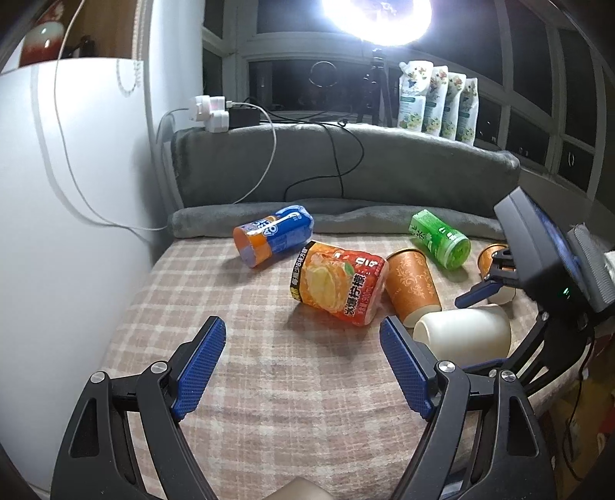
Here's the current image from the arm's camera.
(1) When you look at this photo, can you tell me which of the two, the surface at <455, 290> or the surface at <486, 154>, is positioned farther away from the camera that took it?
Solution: The surface at <486, 154>
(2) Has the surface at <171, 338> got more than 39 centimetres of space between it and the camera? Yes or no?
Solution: No
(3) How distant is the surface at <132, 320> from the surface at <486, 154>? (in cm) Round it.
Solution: Roughly 76 centimetres
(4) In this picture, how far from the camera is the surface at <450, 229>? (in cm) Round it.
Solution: Roughly 35 centimetres
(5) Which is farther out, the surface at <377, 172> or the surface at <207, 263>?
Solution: The surface at <377, 172>
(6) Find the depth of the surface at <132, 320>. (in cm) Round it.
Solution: Roughly 26 centimetres
